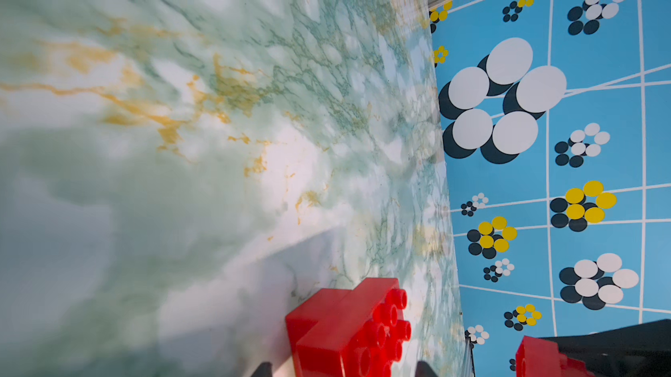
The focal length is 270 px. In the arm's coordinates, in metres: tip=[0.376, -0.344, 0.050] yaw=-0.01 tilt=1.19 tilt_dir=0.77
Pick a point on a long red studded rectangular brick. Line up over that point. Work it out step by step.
Long red studded rectangular brick: at (340, 351)
Where the gripper would land: (338, 375)
Error right in the image ~ -0.007 m
Error up in the image ~ 0.009 m
Image right, in the arm's axes = (cos(yaw), sin(yaw)) = (cos(-0.01), sin(-0.01)) = (1.000, -0.010)
Image up, in the arm's axes = (-sin(yaw), cos(yaw)) = (0.010, 1.000)
Move = error right * image right + error up * image up = -0.007 * (1.000, -0.010) + 0.009 * (0.010, 1.000) = (-0.007, 0.009) m
Goal = tip + move = (0.376, -0.344) + (-0.007, 0.009) = (0.369, -0.335) m
Distance to move = sqrt((-0.007)**2 + 0.009**2) = 0.011 m
Already lined up (within 0.02 m)? 0.011 < 0.02, so yes
